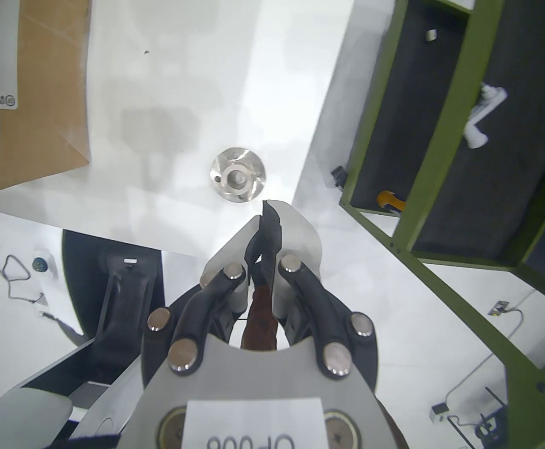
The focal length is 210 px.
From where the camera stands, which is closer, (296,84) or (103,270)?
(296,84)

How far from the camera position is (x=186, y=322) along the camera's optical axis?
0.064 metres

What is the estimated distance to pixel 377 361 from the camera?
0.059 meters

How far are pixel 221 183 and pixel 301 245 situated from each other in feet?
0.415

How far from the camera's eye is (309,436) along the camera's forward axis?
1.65 inches

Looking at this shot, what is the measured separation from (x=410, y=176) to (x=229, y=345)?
2.738 ft

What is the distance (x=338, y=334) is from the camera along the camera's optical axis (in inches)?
2.40

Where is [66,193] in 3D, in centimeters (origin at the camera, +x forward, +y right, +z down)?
(22.4, -22.5, -2.6)

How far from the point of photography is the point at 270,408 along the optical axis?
0.047 metres

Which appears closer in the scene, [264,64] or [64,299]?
[264,64]

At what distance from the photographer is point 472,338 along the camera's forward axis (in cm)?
124.7

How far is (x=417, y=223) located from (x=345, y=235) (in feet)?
1.735

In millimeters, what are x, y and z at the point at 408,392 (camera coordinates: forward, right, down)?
(1408, 1099, 1340)

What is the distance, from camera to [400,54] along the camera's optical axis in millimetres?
563

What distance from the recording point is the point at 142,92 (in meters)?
0.185

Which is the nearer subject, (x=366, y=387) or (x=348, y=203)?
(x=366, y=387)

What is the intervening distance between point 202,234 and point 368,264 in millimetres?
962

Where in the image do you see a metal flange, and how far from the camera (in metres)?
(237, 174), 0.198 metres
